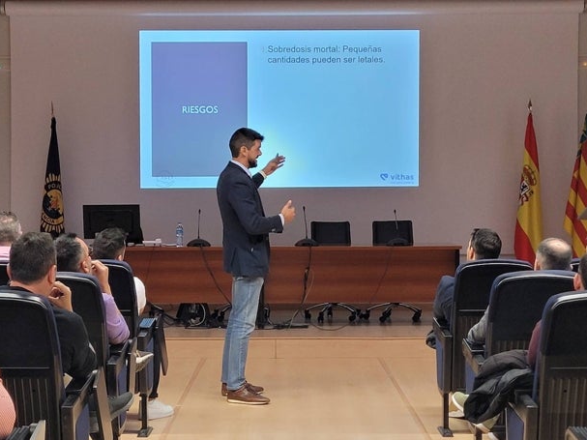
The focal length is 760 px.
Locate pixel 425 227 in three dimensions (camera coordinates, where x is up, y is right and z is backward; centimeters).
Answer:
(-8, 143, -822)

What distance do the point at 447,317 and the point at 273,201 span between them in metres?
4.53

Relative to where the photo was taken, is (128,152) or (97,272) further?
(128,152)

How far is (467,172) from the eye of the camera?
8249 mm

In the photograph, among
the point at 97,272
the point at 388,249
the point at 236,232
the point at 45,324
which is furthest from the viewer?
the point at 388,249

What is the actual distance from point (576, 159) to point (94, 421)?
261 inches

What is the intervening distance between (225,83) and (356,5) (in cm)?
163

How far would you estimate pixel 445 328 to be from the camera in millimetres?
3794

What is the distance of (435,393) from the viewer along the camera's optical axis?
4.76 meters

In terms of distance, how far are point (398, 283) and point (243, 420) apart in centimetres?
338

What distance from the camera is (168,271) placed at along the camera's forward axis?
7193 millimetres

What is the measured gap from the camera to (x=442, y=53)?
8.18m

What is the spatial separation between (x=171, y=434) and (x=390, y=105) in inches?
198

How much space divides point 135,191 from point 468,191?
3.62 m

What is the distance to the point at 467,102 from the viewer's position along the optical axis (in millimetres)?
8218

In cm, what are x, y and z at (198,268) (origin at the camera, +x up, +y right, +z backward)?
(-46, -90, -720)

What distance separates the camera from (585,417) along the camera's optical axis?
2433mm

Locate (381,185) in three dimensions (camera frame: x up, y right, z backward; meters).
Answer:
(0.37, 0.94, -8.09)

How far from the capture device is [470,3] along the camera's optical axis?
26.5 ft

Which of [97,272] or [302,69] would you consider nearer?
[97,272]

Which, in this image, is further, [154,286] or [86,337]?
[154,286]

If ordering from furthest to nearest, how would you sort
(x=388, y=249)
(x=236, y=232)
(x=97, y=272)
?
(x=388, y=249) → (x=236, y=232) → (x=97, y=272)

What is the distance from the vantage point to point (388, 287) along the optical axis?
23.9 ft
